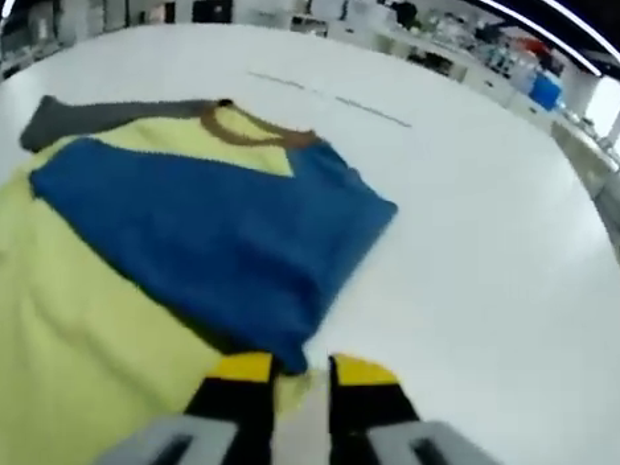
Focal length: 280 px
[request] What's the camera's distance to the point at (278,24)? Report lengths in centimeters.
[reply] The camera is 221.0 centimeters from the point at (278,24).
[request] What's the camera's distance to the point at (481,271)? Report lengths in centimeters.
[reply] The camera is 18.4 centimeters from the point at (481,271).
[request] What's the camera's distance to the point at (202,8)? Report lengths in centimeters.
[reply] The camera is 181.3 centimeters from the point at (202,8).
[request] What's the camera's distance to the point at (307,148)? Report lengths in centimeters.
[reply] The camera is 25.1 centimeters from the point at (307,148).
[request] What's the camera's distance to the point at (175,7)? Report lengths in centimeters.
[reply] The camera is 208.1 centimeters from the point at (175,7).
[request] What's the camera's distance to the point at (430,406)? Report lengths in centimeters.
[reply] The camera is 11.6 centimeters from the point at (430,406).
